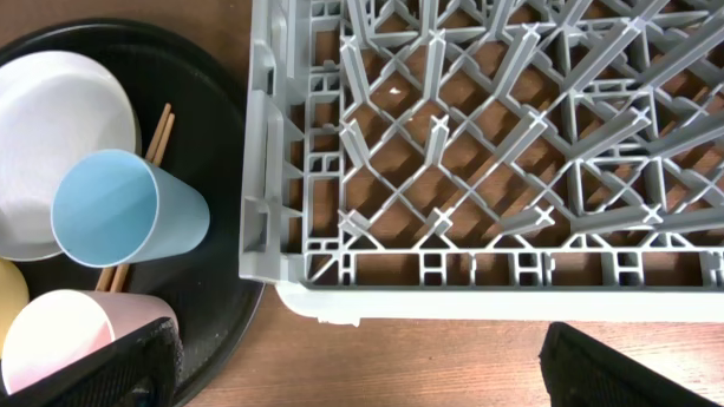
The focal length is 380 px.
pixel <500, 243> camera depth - 0.283 meters
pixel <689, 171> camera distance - 0.270 meters
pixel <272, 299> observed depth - 0.310 meters
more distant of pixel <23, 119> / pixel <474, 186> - pixel <23, 119>
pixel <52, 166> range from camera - 0.346 meters
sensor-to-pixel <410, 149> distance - 0.306 meters
